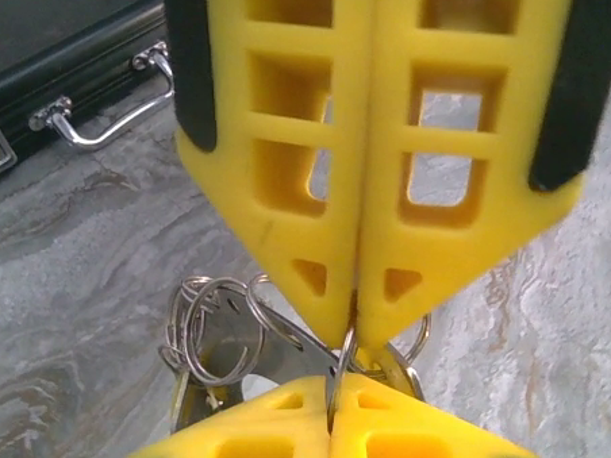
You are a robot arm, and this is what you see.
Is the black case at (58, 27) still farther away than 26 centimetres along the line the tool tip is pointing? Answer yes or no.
Yes

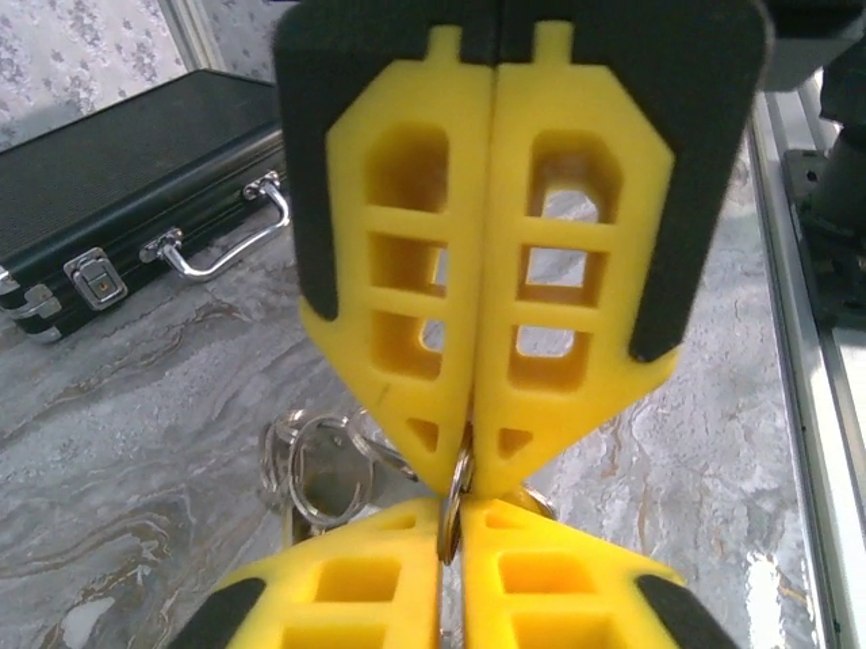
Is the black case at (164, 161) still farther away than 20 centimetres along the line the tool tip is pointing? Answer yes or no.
Yes

